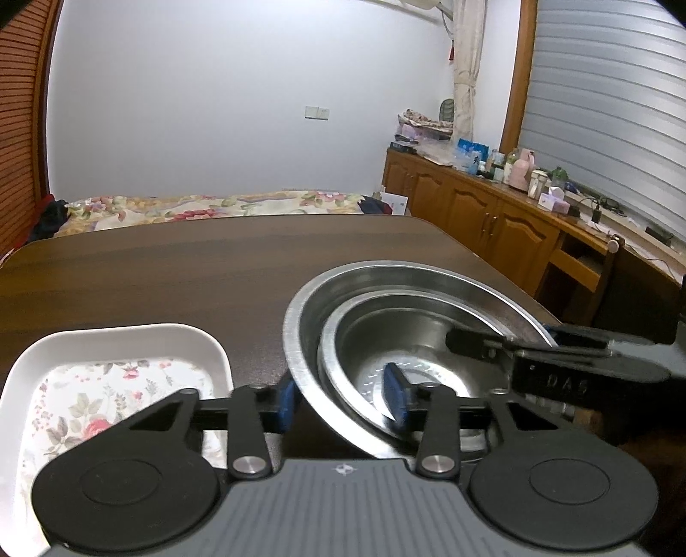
Q: So which is further, the surface at (x=377, y=340) or the surface at (x=467, y=163)?
(A) the surface at (x=377, y=340)
(B) the surface at (x=467, y=163)
A: B
Q: Which is more close to camera, the surface at (x=462, y=34) or the surface at (x=573, y=213)?
(A) the surface at (x=573, y=213)
(B) the surface at (x=462, y=34)
A: A
Q: what is distance between the surface at (x=462, y=34) and the surface at (x=350, y=414)
(A) 1.21 metres
(B) 0.60 metres
(C) 4.92 metres
(D) 2.44 metres
A: D
Q: Find which of the surface at (x=350, y=414) and the surface at (x=185, y=218) lies farther from the camera.
(A) the surface at (x=350, y=414)
(B) the surface at (x=185, y=218)
A: B
Q: Does the surface at (x=137, y=135) sit beyond the 1.1 metres mark from the camera?
(A) Yes
(B) No
A: A
